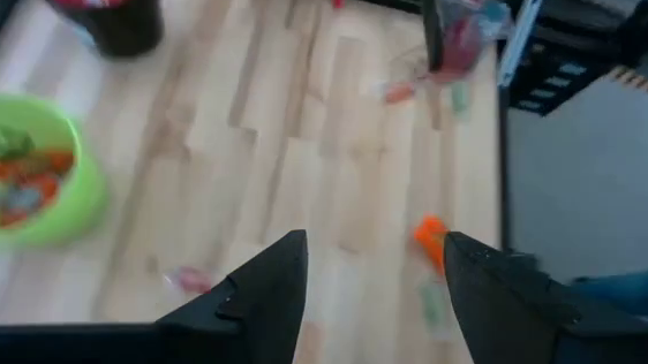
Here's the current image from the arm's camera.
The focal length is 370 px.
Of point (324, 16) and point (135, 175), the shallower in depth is point (135, 175).
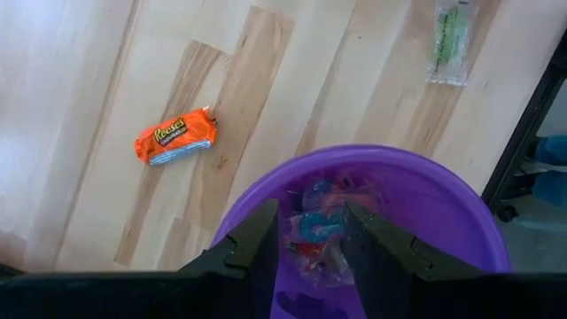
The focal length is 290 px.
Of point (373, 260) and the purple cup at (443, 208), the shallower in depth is point (373, 260).
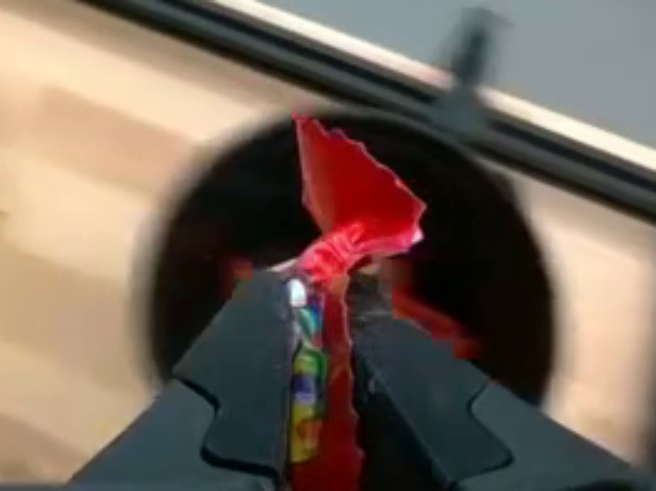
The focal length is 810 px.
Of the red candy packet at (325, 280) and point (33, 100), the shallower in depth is the red candy packet at (325, 280).
